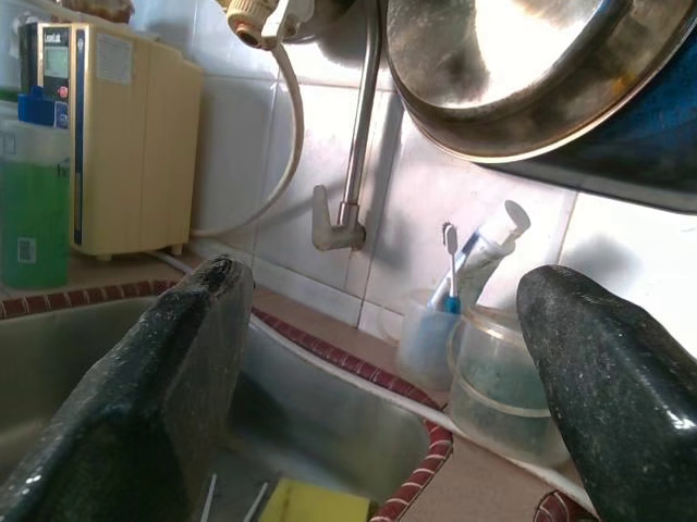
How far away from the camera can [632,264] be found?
1.214ft

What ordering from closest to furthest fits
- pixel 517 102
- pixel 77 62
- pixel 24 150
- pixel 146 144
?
pixel 517 102
pixel 24 150
pixel 77 62
pixel 146 144

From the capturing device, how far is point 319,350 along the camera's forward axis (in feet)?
1.537

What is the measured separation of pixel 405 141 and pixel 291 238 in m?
0.203

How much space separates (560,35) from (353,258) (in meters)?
0.315

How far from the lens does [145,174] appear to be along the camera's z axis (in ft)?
1.902

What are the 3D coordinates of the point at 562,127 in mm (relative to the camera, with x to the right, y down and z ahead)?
(167, -98, 335)

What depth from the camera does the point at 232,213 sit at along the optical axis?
2.123 feet

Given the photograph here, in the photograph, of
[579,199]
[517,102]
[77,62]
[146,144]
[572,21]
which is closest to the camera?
[572,21]

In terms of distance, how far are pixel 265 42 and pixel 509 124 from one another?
0.203 m

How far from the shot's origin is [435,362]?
0.410 m

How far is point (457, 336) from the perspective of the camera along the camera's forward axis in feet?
1.178

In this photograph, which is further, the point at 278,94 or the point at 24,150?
the point at 278,94

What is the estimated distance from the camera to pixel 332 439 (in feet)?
1.489

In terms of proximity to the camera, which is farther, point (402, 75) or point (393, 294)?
point (393, 294)

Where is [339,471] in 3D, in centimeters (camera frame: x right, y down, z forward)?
(-0.8, 22.6, 45.2)

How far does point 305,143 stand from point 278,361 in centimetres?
27.3

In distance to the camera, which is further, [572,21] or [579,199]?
[579,199]

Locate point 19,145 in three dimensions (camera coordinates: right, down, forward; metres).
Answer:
(-0.328, -0.110, 0.437)

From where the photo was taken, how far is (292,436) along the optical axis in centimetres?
48.7

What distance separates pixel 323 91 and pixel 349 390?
352 millimetres

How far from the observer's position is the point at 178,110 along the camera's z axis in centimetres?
60.1

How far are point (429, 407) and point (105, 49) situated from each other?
1.718 feet
